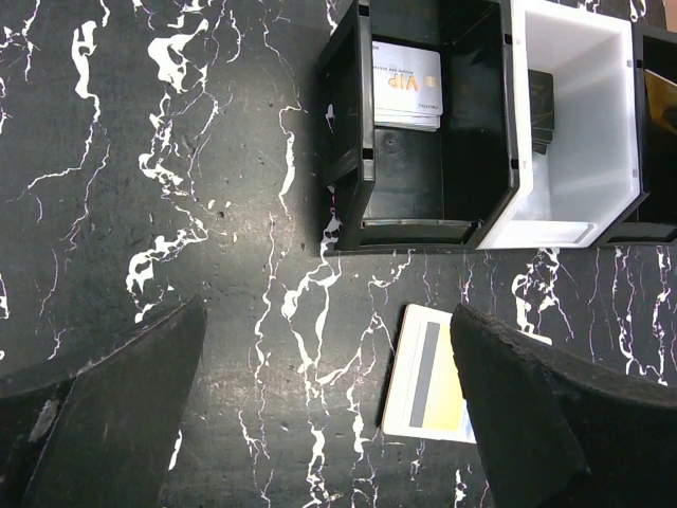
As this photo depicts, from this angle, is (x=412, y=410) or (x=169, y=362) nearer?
(x=169, y=362)

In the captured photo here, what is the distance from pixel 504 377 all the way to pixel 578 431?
3.0 centimetres

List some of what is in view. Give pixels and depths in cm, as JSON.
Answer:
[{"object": "three-compartment tray", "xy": [354, 180], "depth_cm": 25.6}, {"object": "silvery card marked VIP", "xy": [407, 83], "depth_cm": 33.3}]

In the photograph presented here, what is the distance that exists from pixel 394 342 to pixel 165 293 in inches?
7.03

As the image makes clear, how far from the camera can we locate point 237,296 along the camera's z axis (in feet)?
0.978

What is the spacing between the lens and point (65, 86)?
0.874 feet

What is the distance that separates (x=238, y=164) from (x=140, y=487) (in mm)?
237

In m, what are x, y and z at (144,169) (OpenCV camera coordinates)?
(-0.127, -0.059, 0.281)

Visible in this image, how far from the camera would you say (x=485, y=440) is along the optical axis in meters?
0.114

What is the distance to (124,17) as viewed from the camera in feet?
0.917

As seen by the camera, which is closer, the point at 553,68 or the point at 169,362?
the point at 169,362

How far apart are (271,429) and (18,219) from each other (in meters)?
0.218

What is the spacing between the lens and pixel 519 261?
1.254ft

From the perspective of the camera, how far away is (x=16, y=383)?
74 millimetres

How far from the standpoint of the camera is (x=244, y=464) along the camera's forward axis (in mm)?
295

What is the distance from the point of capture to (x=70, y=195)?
0.265m

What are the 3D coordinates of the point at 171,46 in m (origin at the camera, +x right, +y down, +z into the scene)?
(-0.112, -0.148, 0.289)

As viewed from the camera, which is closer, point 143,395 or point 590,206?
point 143,395
